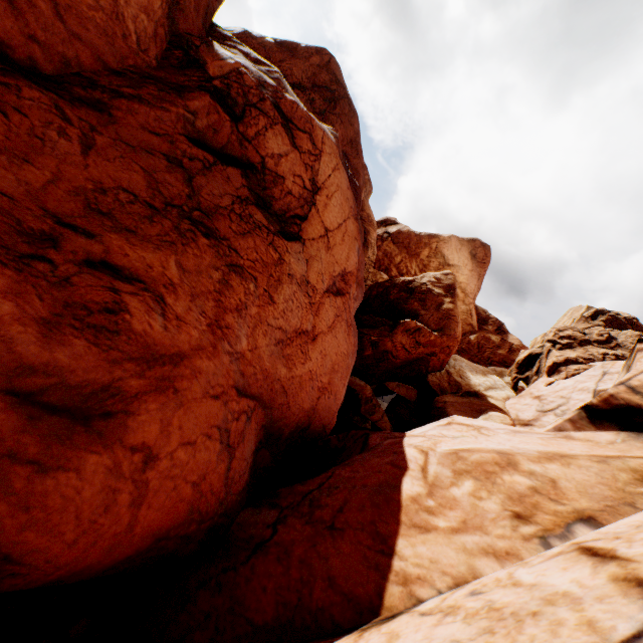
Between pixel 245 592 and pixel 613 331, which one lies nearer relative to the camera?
pixel 245 592

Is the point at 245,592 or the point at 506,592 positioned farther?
the point at 245,592

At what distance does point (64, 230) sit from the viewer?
5.46 meters

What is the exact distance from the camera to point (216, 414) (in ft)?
21.5

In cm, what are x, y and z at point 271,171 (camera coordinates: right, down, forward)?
(-177, -534, 1143)

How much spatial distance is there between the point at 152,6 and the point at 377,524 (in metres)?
15.2

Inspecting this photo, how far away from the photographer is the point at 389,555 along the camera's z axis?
19.4 feet

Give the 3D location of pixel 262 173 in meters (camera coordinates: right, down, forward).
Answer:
(-2.05, -5.16, 11.20)

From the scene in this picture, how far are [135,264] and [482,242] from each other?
5376 centimetres

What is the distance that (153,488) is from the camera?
518 centimetres

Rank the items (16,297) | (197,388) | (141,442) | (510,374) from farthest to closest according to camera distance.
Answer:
(510,374)
(197,388)
(141,442)
(16,297)

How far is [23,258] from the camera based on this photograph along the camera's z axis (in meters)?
4.63

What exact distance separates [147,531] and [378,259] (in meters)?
44.6

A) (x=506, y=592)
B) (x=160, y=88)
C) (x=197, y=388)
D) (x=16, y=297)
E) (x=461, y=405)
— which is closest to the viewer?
(x=506, y=592)

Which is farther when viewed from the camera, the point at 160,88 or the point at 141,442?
the point at 160,88

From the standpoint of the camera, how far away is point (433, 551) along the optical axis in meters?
5.81

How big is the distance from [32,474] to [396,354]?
86.9 feet

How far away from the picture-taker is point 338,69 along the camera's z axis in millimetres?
33219

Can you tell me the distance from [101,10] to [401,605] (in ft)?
47.7

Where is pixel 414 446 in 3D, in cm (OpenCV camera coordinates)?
(238, 320, 823)

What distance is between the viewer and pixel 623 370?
10.8 metres

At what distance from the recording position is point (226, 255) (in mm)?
8133

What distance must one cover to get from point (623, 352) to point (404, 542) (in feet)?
107
